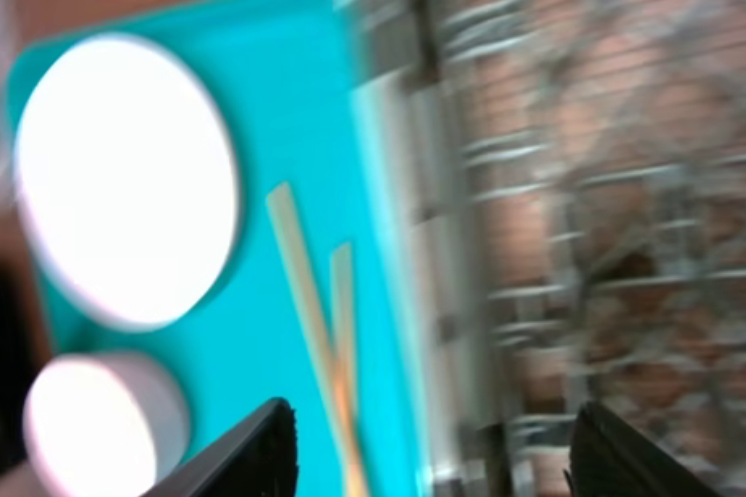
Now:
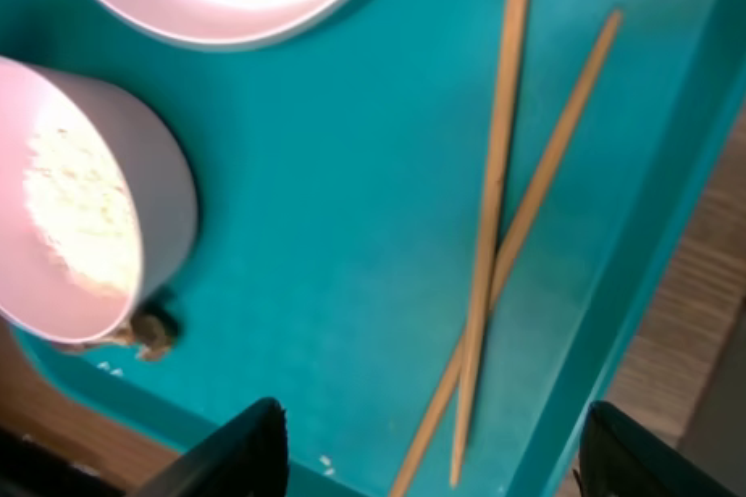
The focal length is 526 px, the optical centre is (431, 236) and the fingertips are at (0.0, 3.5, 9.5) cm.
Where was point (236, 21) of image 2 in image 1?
[178, 305]
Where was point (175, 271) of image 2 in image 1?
[182, 455]
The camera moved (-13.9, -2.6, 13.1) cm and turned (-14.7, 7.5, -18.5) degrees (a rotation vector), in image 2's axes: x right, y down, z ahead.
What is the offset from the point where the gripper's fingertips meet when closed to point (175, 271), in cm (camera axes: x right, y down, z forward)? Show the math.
Same point in image 1: (182, 455)
Lens distortion: small
Without the rotation = (182, 455) rotated by (14.7, -7.5, 18.5) degrees = (70, 221)
Parallax in x = 70 − 175 = -105 px
Pixels from centre = 70 − 431 = -361 px
Depth = (focal length × move right − pixels from centre × move ahead) / parallax = (526 × (-13.9) − (-361) × 13.1) / (-105) = (-7311.4 − (-4729.1)) / (-105) = -2582.3 / (-105) = 24.6 cm
Right of the camera = (x − centre x) × depth / focal length = (175 − 431) × 24.6 / 526 = -12.0 cm
Down from the camera = (y − centre y) × depth / focal length = (271 − 236) × 24.6 / 526 = 1.6 cm
Offset = (right, down, depth) − fingertips = (-12.0, 1.6, 24.6) − (0.0, 3.5, 9.5) = (-12.0, -1.9, 15.1) cm
Is that point where the fingertips would close? no
